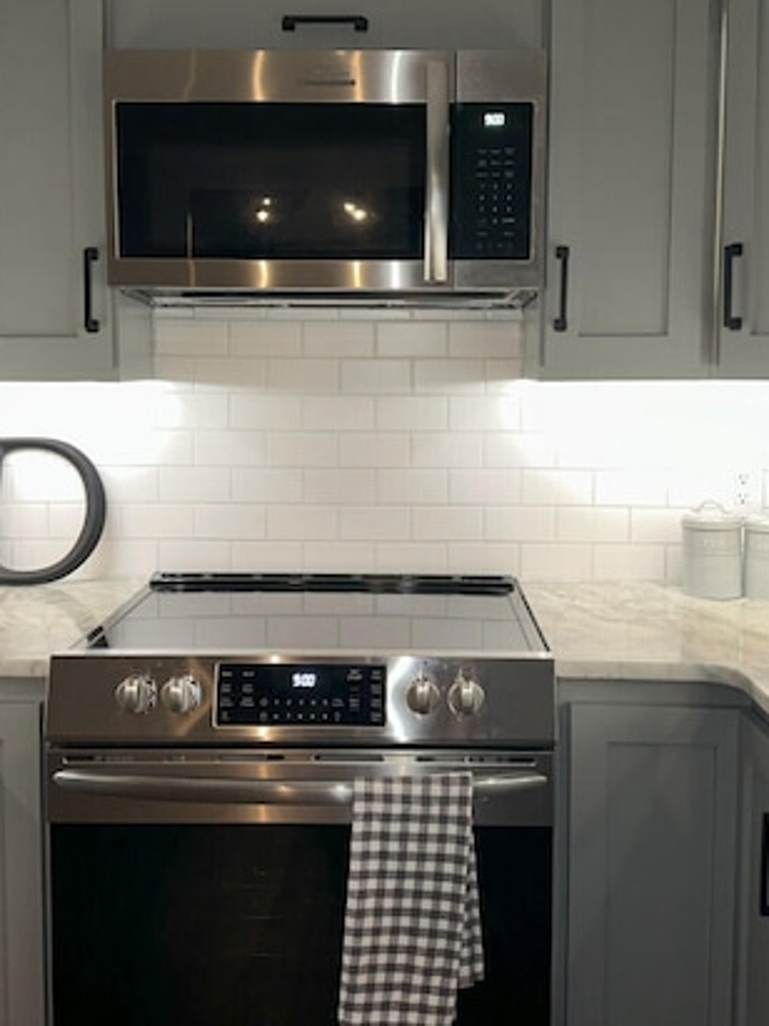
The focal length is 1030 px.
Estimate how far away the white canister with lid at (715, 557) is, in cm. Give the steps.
Edges: (711, 503), (711, 600)
Real size ≈ 20.4 cm
Apparent size = 600 − 503 = 97 px
Depth = focal length × real size / apparent size = 1030 × 20.4 / 97 = 216.6 cm
